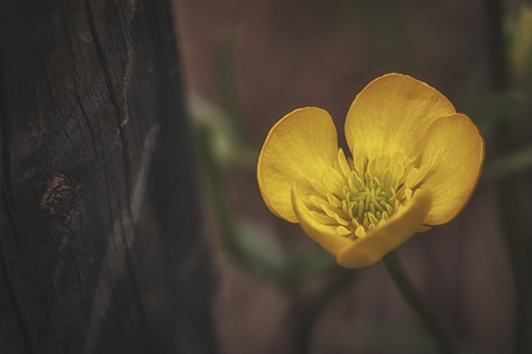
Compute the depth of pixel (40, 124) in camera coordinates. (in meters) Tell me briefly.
The distance between the lens and pixel (40, 124) is 0.085 meters.

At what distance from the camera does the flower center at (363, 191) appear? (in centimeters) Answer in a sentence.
The camera is separated from the flower center at (363, 191) by 9.8 centimeters.

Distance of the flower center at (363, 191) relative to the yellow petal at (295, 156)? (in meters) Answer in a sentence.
In the real scene, the yellow petal at (295, 156) and the flower center at (363, 191) are separated by 0.009 meters, point to point.

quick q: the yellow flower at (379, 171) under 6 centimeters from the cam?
no

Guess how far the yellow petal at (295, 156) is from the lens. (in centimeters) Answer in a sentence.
The yellow petal at (295, 156) lies at roughly 9.6 centimeters from the camera.

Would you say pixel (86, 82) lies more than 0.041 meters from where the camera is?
yes

